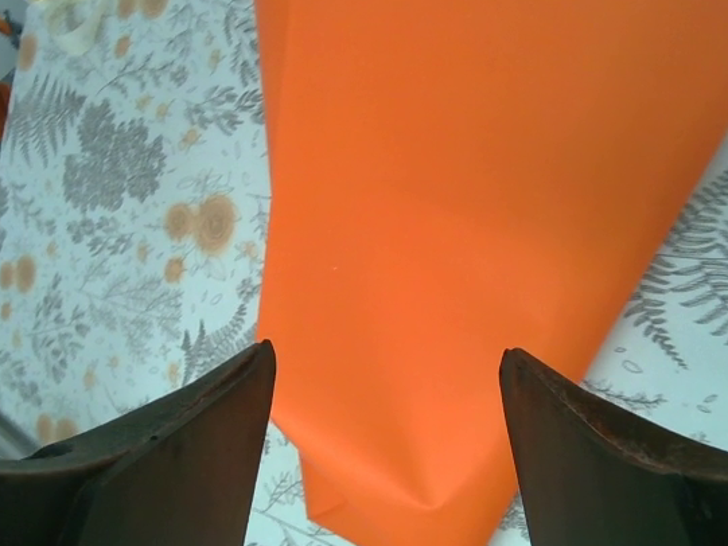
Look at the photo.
<question>I'd like the distance from the camera to point 234,261.</question>
<answer>39.2 centimeters</answer>
<question>Which is nearer in depth, point 69,47 or point 116,354?</question>
<answer>point 116,354</answer>
<question>what depth is point 335,439 at</question>
<answer>27.7 centimeters</answer>
<question>What's the camera depth reading for point 115,320?</question>
<answer>46.9 centimeters</answer>
